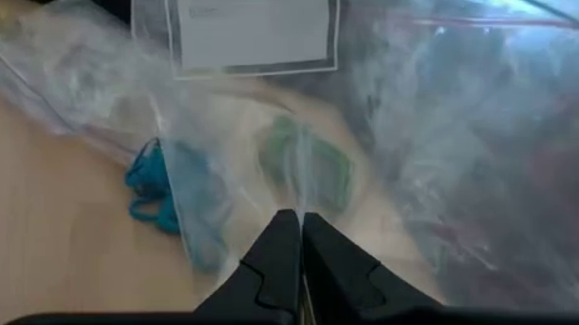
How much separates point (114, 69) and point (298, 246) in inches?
15.86

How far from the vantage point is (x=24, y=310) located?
22.3 centimetres

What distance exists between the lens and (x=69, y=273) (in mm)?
253

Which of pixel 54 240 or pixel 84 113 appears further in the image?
pixel 84 113

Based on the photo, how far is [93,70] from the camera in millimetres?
400

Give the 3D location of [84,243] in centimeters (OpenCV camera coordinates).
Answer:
(-14.3, 5.6, 27.2)

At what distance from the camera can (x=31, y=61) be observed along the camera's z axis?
0.365 m

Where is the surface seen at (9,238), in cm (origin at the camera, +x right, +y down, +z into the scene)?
(-18.0, 4.9, 24.7)

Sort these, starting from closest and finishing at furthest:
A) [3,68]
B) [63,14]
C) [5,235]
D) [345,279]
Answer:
[345,279]
[5,235]
[3,68]
[63,14]

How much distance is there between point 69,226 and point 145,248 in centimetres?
5.6

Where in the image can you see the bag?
(378, 123)

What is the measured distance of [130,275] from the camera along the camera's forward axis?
0.905 feet

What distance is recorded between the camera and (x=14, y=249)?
243 mm

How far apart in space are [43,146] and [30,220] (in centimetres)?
7.3

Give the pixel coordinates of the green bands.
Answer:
(305, 166)

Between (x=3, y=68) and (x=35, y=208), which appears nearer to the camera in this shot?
(x=35, y=208)

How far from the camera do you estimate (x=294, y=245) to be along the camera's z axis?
8.2 cm

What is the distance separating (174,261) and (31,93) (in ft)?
0.648

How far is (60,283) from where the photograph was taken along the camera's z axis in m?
0.245
